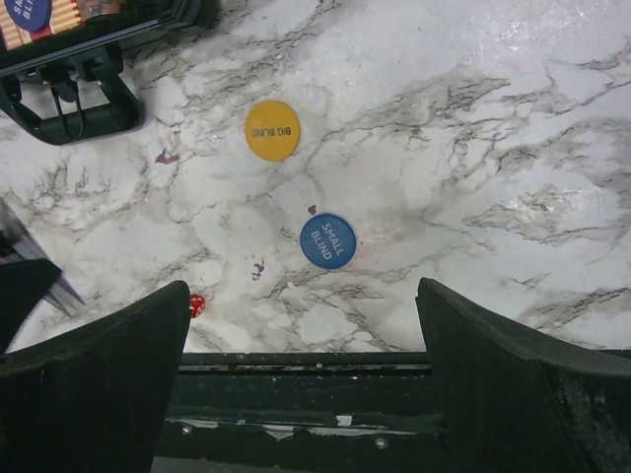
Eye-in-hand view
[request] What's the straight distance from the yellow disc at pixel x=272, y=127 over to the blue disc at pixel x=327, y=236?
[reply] 101 millimeters.
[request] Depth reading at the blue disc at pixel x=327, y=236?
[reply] 330 millimeters.
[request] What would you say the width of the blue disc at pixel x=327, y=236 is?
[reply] 48 millimeters.
